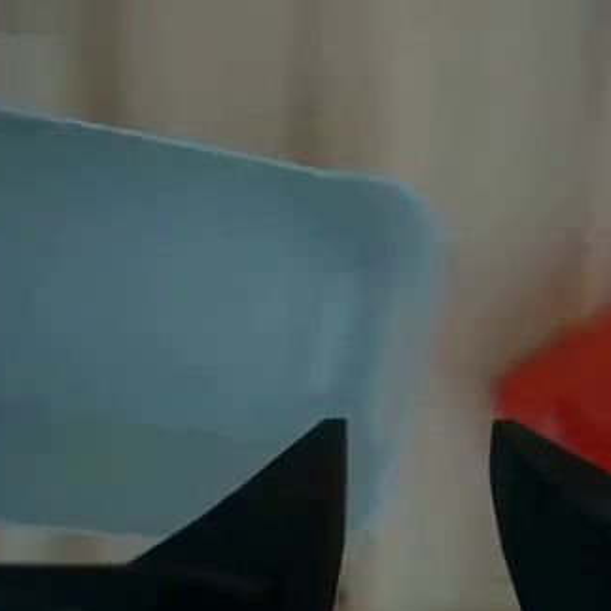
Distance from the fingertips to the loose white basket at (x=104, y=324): 19.8 cm.
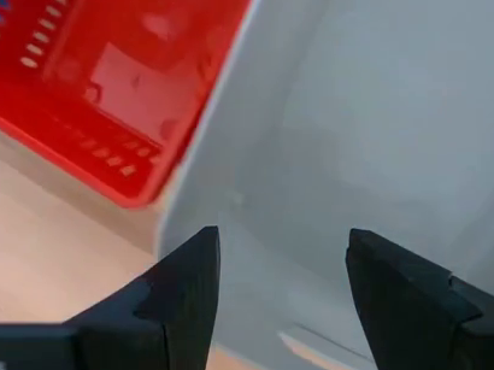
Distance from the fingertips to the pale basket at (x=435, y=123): 13.0 cm.
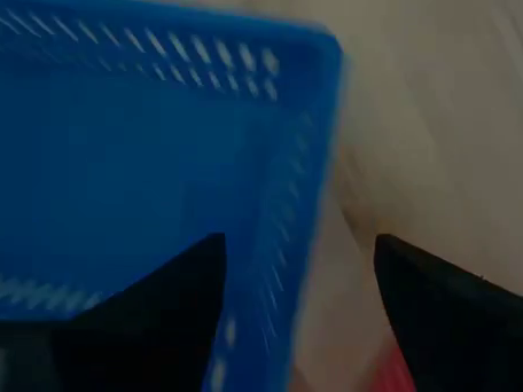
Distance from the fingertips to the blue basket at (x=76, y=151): 10.7 cm.
